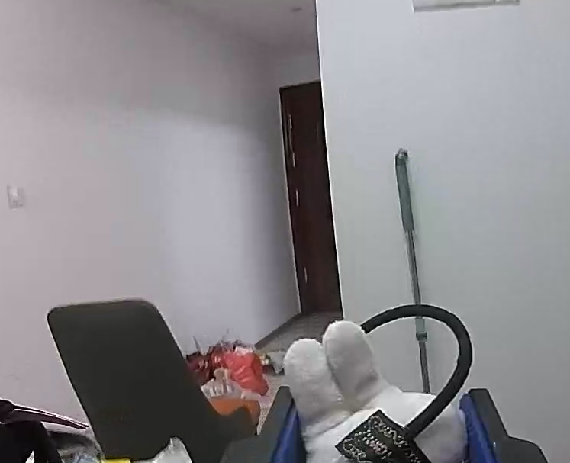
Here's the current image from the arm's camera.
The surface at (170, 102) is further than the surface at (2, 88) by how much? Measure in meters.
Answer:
About 1.15 m.
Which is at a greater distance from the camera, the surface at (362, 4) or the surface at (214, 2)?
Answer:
The surface at (214, 2).
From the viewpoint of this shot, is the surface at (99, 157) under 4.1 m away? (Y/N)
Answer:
Y.
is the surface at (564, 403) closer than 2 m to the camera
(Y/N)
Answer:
Y.
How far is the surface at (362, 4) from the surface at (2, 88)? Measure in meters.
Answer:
About 1.46 m.
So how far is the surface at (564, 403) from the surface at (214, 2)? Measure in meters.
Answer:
About 3.00 m.
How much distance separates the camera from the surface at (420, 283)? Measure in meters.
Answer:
About 1.37 m.
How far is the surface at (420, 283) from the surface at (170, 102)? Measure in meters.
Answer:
About 2.07 m.
